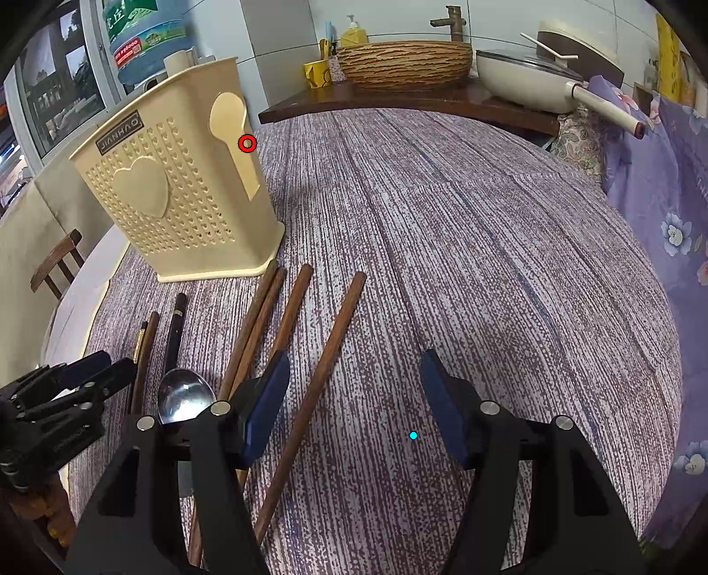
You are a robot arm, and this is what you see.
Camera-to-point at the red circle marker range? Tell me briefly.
That's 15.8 centimetres.

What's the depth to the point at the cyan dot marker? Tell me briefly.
Its depth is about 11.6 centimetres.

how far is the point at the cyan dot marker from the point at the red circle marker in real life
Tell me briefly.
Best guess: 20.4 centimetres.

